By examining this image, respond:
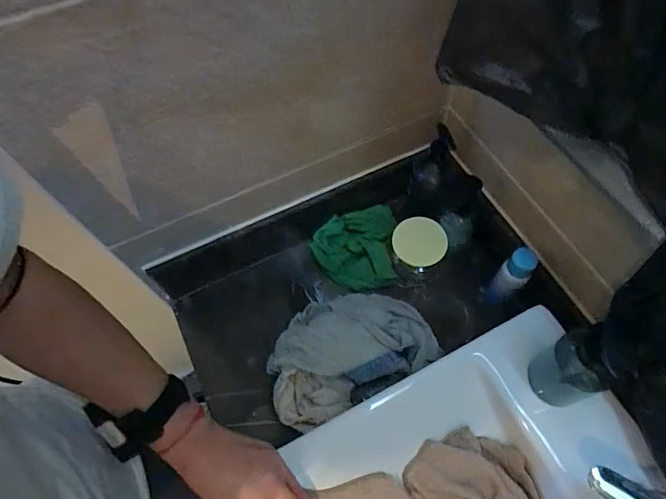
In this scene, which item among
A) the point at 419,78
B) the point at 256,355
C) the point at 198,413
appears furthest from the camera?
the point at 256,355

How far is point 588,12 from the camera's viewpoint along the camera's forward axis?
1.096ft

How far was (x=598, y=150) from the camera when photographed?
0.40m

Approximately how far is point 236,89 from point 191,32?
0.264ft

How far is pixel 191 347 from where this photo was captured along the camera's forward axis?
727mm

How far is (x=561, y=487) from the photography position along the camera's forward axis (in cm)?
50.1

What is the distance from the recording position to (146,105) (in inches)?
18.37

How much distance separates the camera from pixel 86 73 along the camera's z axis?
1.355 ft

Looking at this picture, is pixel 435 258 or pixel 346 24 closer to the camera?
pixel 346 24

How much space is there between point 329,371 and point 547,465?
0.29 meters

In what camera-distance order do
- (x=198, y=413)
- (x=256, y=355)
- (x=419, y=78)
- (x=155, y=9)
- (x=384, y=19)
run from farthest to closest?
(x=256, y=355)
(x=419, y=78)
(x=384, y=19)
(x=198, y=413)
(x=155, y=9)

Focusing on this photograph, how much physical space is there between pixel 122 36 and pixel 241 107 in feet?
0.48

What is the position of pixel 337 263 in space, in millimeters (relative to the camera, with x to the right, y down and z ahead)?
(9, 25, 767)

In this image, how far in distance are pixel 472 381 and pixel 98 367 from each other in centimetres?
41.6

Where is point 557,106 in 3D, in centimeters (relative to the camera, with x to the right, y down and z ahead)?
(19.7, -12.6, 38.1)

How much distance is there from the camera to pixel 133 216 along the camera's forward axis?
0.58m

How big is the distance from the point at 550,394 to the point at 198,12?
0.56 m

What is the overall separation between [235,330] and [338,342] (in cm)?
19.6

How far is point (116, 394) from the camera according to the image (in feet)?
1.32

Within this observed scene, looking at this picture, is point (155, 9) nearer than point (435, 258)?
Yes

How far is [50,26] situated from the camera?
1.193 ft

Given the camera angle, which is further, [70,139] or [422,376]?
[422,376]

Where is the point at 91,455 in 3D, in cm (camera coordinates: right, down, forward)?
(-22.1, 19.0, 42.9)
